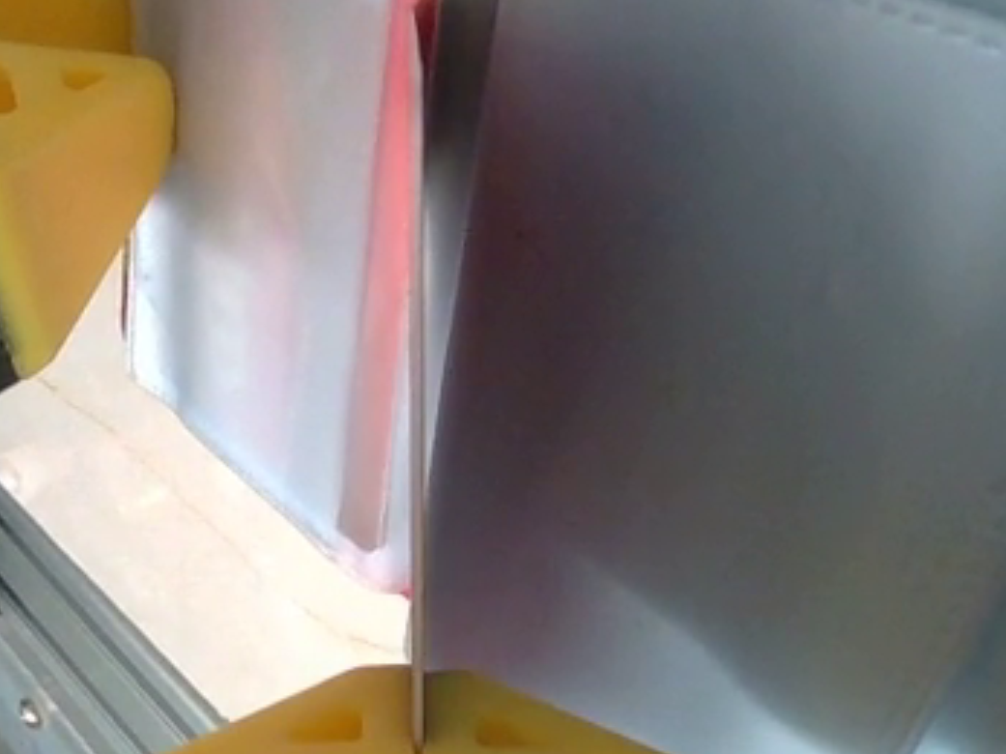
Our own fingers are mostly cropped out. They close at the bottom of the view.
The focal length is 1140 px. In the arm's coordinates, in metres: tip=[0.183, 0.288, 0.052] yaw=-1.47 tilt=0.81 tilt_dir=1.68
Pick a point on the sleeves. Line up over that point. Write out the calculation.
Sleeves: at (792, 375)
Going straight down, the gripper lands at: (677, 538)
Offset right in the image ≈ 0.009 m
Offset up in the image ≈ 0.023 m
Image right, in the arm's axes = (cos(yaw), sin(yaw)) = (cos(-1.47), sin(-1.47)) = (0.101, -0.995)
Image up, in the arm's axes = (-sin(yaw), cos(yaw)) = (0.995, 0.101)
Move = offset right × image right + offset up × image up = 0.009 × (0.101, -0.995) + 0.023 × (0.995, 0.101) = (0.024, -0.007) m
Goal = tip + move = (0.183, 0.288) + (0.024, -0.007) = (0.207, 0.281) m
Distance to move = √(0.024² + (-0.007)²) = 0.025 m
Already lined up (within 0.02 m)? 0.025 ≥ 0.02, so no
